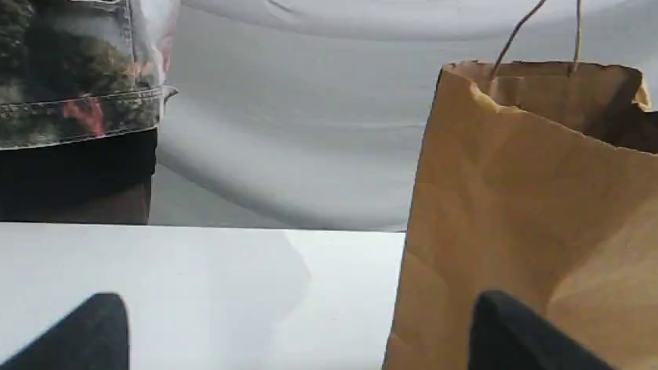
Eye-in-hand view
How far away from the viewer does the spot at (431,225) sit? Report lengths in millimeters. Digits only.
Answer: 475
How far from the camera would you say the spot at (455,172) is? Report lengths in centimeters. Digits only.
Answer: 44.7
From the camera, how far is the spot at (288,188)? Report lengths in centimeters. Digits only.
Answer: 134.5
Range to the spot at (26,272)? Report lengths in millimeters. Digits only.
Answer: 653
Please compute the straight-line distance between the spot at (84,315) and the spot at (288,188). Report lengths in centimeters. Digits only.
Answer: 124.0
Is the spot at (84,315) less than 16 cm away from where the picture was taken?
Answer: Yep
